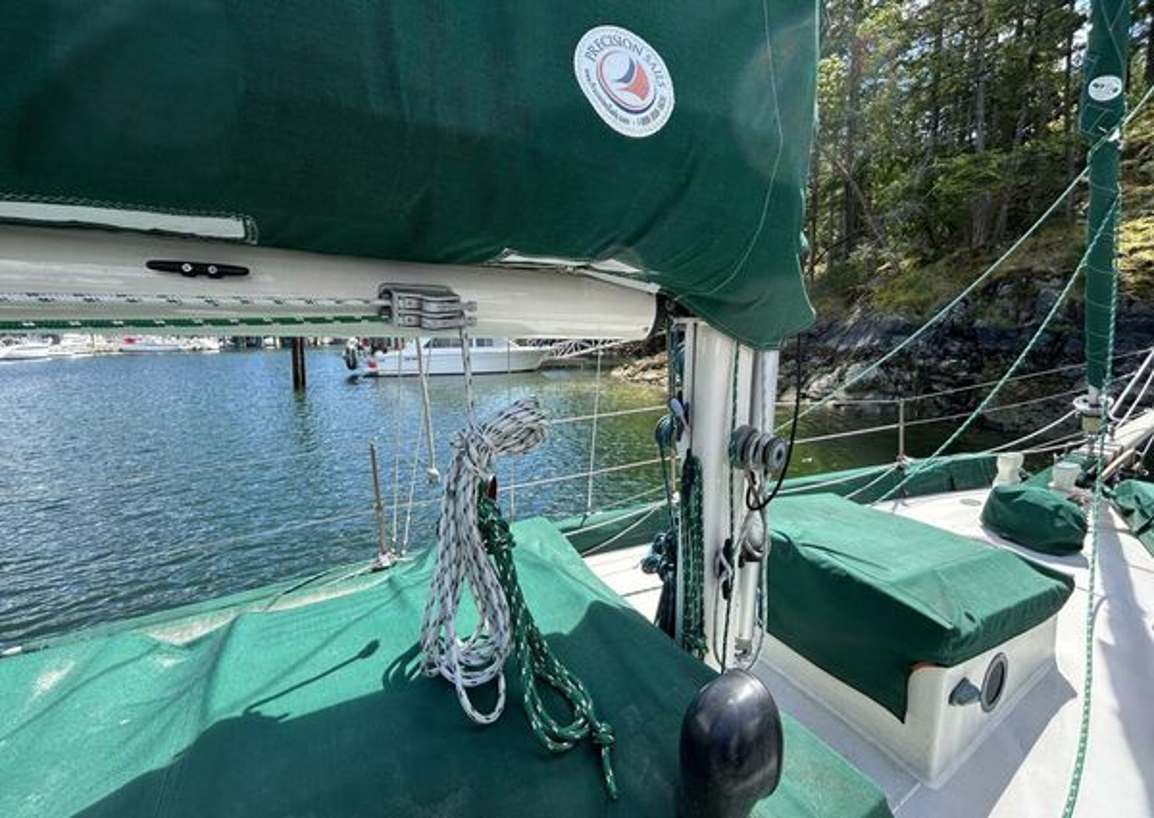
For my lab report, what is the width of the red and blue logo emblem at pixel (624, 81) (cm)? 10.9 centimeters
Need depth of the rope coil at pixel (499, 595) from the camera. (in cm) 102.2 centimeters
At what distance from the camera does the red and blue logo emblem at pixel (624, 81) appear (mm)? 877 millimeters
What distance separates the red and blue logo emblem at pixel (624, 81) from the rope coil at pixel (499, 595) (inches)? 29.0 inches
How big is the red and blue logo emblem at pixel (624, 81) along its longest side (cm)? 15.5 centimeters
